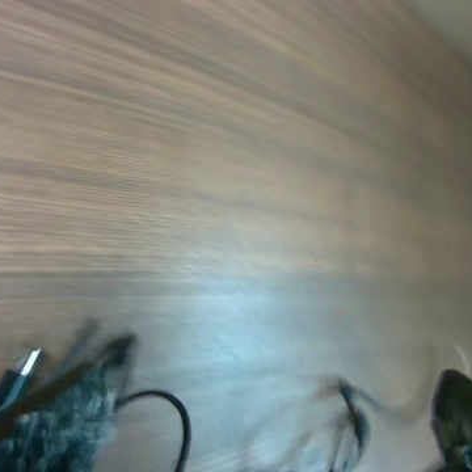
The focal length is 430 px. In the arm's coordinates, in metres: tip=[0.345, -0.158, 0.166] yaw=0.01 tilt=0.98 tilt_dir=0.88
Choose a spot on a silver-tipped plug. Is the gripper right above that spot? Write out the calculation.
Silver-tipped plug: at (21, 380)
Spot straight below the gripper: (36, 355)
Gap right in the picture ≈ -0.005 m
Gap up in the picture ≈ -0.012 m
Picture right, in the arm's axes = (cos(yaw), sin(yaw)) = (cos(0.01), sin(0.01)) = (1.000, 0.010)
Picture up, in the arm's axes = (-sin(yaw), cos(yaw)) = (-0.010, 1.000)
Move = gap right × picture right + gap up × picture up = -0.005 × (1.000, 0.010) + (-0.012) × (-0.010, 1.000) = (-0.005, -0.012) m
Target = tip + move = (0.345, -0.158) + (-0.005, -0.012) = (0.340, -0.170) m
Distance to move = √((-0.005)² + (-0.012)²) = 0.013 m
Lined up (within 0.02 m)? 0.013 < 0.02, so yes
